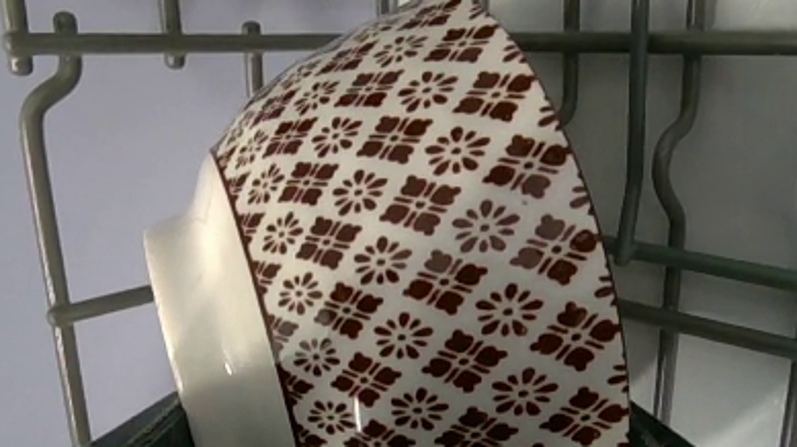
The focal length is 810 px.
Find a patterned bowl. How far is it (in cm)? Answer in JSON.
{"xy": [382, 283], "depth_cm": 10.4}
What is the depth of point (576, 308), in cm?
10.3
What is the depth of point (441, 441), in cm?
10.9
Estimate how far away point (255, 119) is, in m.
0.123
